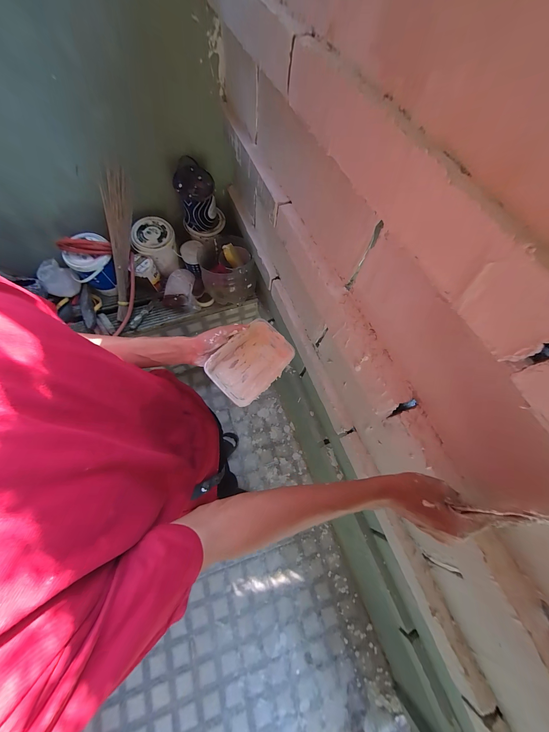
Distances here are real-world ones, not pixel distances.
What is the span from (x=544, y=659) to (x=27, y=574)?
592mm

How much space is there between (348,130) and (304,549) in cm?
161.4

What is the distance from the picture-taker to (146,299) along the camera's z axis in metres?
1.13

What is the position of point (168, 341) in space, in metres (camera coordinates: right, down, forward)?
(-0.192, -0.044, 0.428)

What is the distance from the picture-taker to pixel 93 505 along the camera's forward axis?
19.3cm

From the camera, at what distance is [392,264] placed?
1.386 feet

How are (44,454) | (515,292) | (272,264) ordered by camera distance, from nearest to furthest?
(44,454) → (515,292) → (272,264)

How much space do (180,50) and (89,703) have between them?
4.390 ft

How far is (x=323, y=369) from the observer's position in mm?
761

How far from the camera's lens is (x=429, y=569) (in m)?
0.56

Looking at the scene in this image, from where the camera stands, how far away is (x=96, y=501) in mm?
196

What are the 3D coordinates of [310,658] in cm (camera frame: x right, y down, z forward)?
(16.4, 134.3, 108.3)

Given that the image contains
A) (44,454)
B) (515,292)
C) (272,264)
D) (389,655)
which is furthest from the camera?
(389,655)

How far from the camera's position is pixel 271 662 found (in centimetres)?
107.8

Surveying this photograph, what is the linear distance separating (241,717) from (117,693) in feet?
1.80

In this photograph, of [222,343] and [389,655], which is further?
[389,655]

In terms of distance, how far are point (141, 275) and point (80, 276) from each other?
237 mm

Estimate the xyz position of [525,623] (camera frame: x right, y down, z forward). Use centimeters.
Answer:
(34.7, 35.6, 32.6)

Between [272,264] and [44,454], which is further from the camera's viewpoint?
[272,264]

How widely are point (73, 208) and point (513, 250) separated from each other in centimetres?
130.9

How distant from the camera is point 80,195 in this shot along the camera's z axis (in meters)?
0.89

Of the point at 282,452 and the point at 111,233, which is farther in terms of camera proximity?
the point at 282,452

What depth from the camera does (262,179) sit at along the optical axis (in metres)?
0.69
